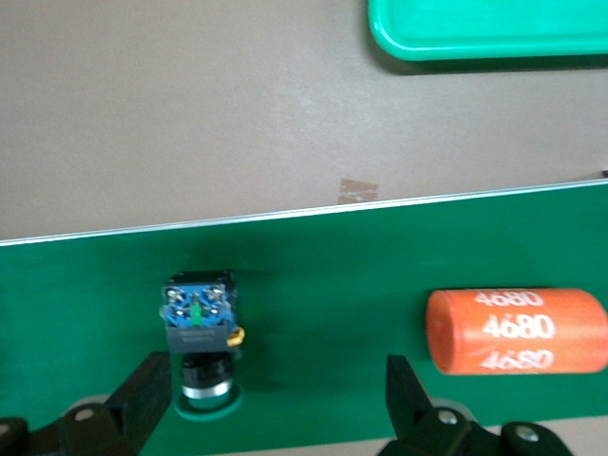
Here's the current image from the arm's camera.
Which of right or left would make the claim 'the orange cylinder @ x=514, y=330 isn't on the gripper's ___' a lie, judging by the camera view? Right.
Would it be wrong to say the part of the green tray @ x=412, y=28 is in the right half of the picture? No.
